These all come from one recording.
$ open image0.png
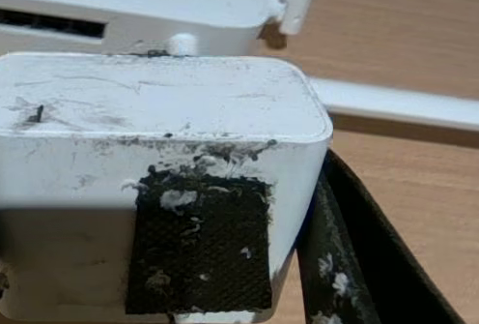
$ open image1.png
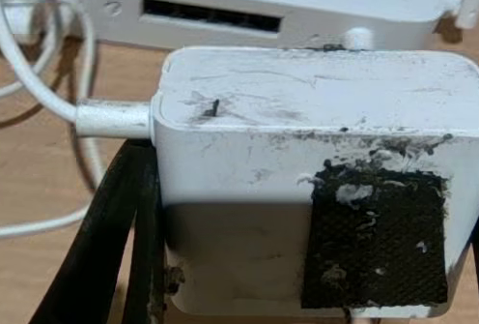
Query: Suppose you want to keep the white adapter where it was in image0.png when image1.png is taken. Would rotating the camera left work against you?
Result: yes
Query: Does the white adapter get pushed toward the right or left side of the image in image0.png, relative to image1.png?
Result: left
